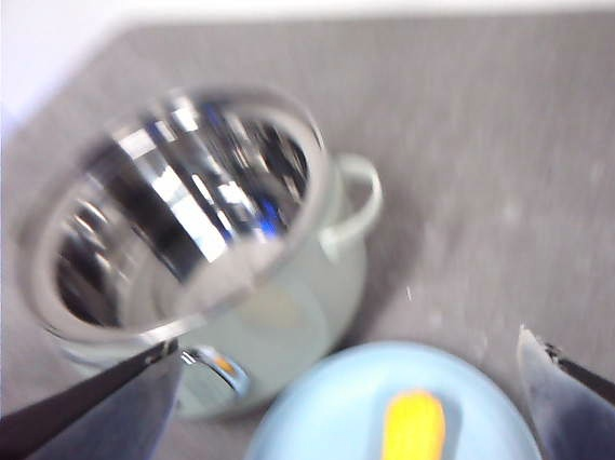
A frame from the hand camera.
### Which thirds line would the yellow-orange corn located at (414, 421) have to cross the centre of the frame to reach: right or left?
left

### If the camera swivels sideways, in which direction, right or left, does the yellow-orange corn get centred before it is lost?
right

